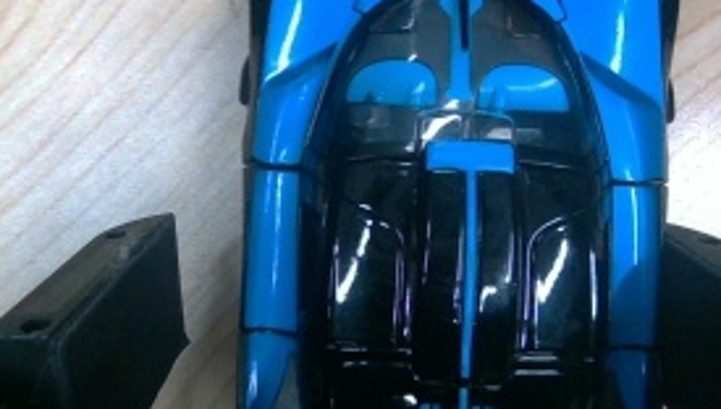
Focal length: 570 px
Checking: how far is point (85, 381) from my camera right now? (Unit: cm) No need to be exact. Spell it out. Six centimetres.
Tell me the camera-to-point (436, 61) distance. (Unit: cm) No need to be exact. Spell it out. Eight centimetres.
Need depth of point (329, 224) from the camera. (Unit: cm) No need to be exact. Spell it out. Eight centimetres.
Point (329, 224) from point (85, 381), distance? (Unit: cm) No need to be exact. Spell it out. Three centimetres.
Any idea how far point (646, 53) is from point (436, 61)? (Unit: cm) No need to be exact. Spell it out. Three centimetres.
